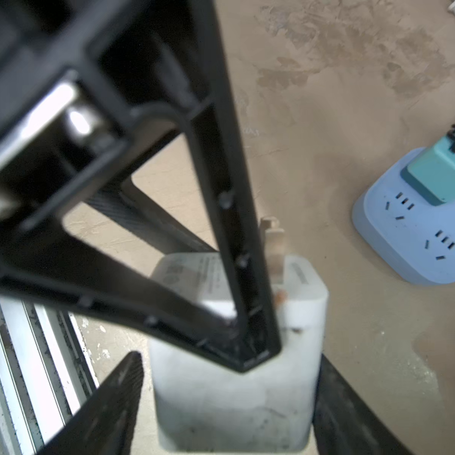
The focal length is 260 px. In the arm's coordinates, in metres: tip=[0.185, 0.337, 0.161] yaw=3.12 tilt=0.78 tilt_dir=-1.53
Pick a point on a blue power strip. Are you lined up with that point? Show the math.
Blue power strip: at (427, 232)
Where the gripper would land if lowered straight down: (221, 370)
Error right in the picture ≈ 0.167 m
Error up in the picture ≈ 0.078 m
Picture right, in the arm's axes = (cos(yaw), sin(yaw)) = (cos(3.12), sin(3.12)) = (-1.000, 0.022)
Picture up, in the arm's axes = (-sin(yaw), cos(yaw)) = (-0.022, -1.000)
Move = error right · picture right + error up · picture up = 0.167 · (-1.000, 0.022) + 0.078 · (-0.022, -1.000) = (-0.169, -0.074) m
Target = tip + move = (0.185, 0.337) + (-0.169, -0.074) = (0.016, 0.263) m
Length of the move = √((-0.169)² + (-0.074)²) = 0.184 m
Lined up (within 0.02 m)? 0.184 ≥ 0.02, so no
